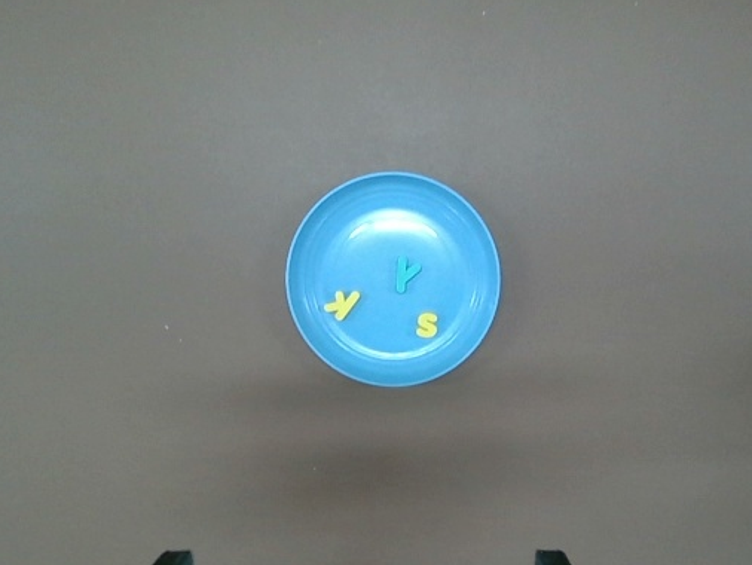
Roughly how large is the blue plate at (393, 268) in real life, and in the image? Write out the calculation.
True size ~ 19.7 cm
Opposite edges: (287, 279), (500, 279)
Size in the image = 500 - 287 = 213 px
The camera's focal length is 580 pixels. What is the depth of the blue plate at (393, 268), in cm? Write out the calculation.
Depth = focal length * true size / size in the image = 580 * 19.7 / 213 = 53.6 cm
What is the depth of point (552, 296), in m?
0.562
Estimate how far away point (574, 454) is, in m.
0.590
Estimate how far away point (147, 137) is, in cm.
53.2
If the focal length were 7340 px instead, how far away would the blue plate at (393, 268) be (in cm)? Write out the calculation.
Depth = focal length * true size / size in the image = 7340 * 19.7 / 213 = 678.9 cm
